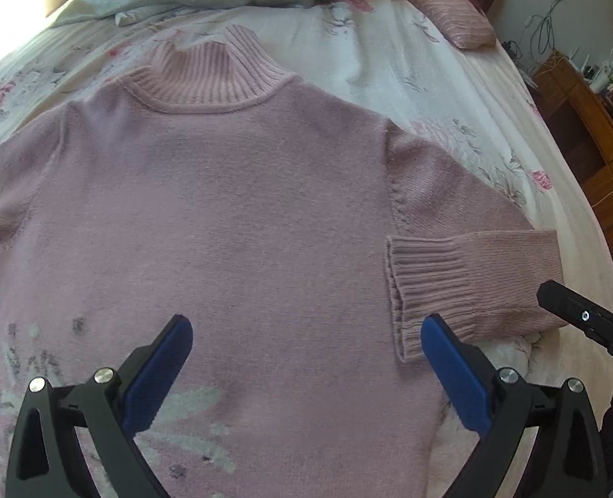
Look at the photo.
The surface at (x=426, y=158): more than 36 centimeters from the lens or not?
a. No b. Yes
a

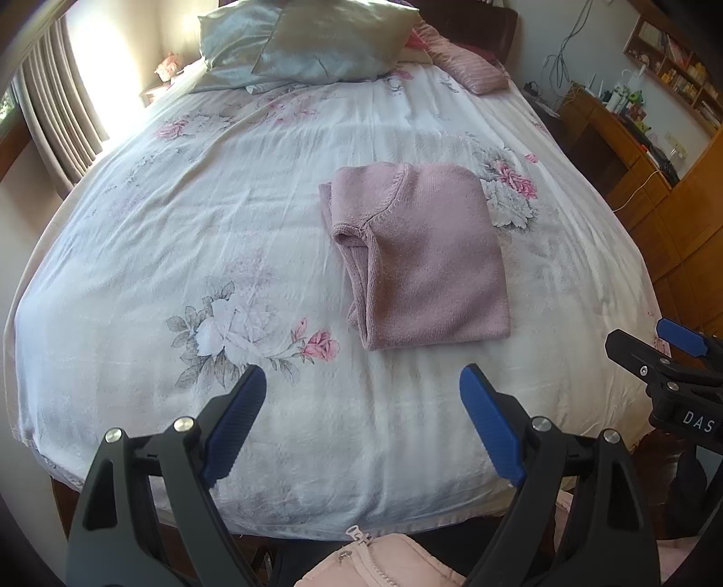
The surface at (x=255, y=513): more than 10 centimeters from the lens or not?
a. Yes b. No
a

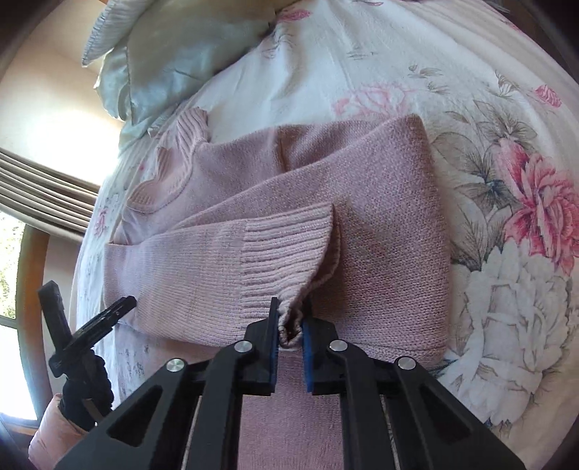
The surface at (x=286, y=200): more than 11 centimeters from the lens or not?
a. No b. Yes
b

